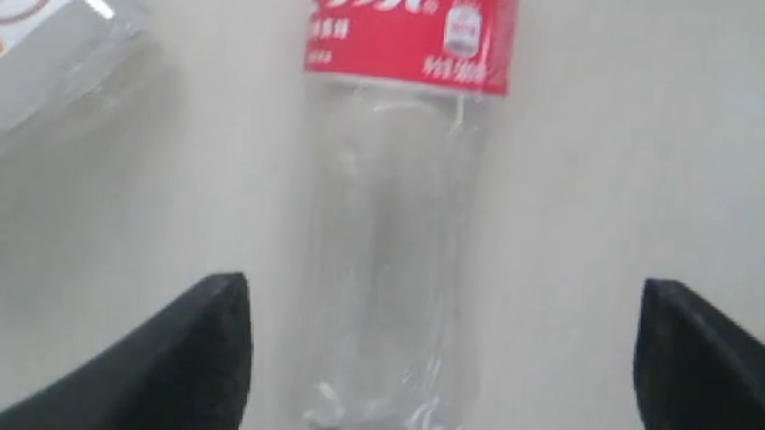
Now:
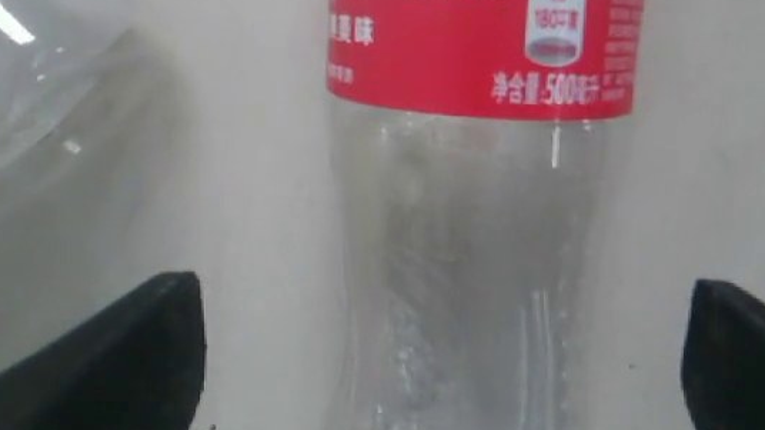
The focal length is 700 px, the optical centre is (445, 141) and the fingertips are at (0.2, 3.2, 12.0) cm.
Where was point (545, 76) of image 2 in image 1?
[456, 62]
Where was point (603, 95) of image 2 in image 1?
[489, 79]
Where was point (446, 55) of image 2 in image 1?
[395, 45]
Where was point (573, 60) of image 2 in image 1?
[472, 54]
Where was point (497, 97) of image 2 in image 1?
[425, 73]
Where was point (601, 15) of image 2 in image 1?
[490, 30]
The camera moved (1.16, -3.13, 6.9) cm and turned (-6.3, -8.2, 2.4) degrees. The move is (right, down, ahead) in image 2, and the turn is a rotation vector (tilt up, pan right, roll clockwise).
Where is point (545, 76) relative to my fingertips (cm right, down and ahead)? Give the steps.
Same point in image 1: (456, 62)
Lens distortion: small
Without the rotation = (456, 62) rotated by (6.3, 8.2, -2.4) degrees = (553, -21)
Shift in y = -21 - 76 = -97 px
Pixels from centre = -21 - 141 = -162 px
Depth = (focal length · move down - pixels from centre · move ahead) / shift = (700 · (-3.13) - (-162) · 6.9) / (-97) = (-2191 - (-1117.8)) / (-97) = -1073.2 / (-97) = 11.1 cm
Right of the camera = (x - centre x) · depth / focal length = (545 - 445) · 11.1 / 700 = 1.6 cm
Down from the camera = (y - centre y) · depth / focal length = (76 - 141) · 11.1 / 700 = -1.0 cm
From the fingertips = (right, down, depth) - fingertips = (1.6, -1.0, 11.1) - (0.2, 3.2, 12.0) = (1.4, -4.2, -0.9) cm
Between the fingers? no
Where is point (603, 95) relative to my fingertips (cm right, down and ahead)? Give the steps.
Same point in image 1: (489, 79)
Lens distortion: small
Without the rotation = (489, 79) rotated by (6.3, 8.2, -2.4) degrees = (588, -6)
Shift in y = -6 - 95 = -101 px
Pixels from centre = -6 - 141 = -147 px
Depth = (focal length · move down - pixels from centre · move ahead) / shift = (700 · (-3.13) - (-147) · 6.9) / (-101) = (-2191 - (-1014.3)) / (-101) = -1176.7 / (-101) = 11.7 cm
Right of the camera = (x - centre x) · depth / focal length = (603 - 445) · 11.7 / 700 = 2.6 cm
Down from the camera = (y - centre y) · depth / focal length = (95 - 141) · 11.7 / 700 = -0.8 cm
From the fingertips = (right, down, depth) - fingertips = (2.6, -0.8, 11.7) - (0.2, 3.2, 12.0) = (2.4, -4.0, -0.3) cm
Between the fingers? no
